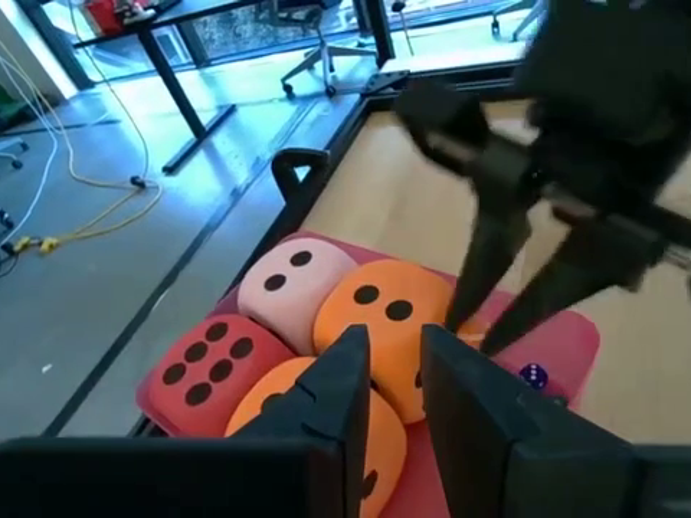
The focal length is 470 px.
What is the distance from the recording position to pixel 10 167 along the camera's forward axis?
3.706m

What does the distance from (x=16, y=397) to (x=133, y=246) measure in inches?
33.52

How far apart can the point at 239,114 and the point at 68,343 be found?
185.3 centimetres

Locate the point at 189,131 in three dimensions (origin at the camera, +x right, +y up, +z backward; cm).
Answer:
(-108.1, 88.0, -322.1)

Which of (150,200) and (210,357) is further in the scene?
(150,200)

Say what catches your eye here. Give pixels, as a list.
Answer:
- tiny purple die [531,377]

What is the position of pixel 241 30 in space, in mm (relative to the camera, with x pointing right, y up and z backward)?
(-802, 1752, -3577)

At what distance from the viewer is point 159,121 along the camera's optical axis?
135.58 inches

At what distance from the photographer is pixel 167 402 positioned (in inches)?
11.43

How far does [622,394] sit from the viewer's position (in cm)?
29.4

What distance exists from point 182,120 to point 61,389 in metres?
2.154

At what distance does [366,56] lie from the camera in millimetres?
3136

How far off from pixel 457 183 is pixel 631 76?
33.0cm

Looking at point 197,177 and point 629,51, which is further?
point 197,177

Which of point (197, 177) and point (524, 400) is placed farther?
point (197, 177)

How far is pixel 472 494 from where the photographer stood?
7.2 cm

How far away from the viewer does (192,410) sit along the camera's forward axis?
282mm

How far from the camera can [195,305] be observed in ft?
6.141
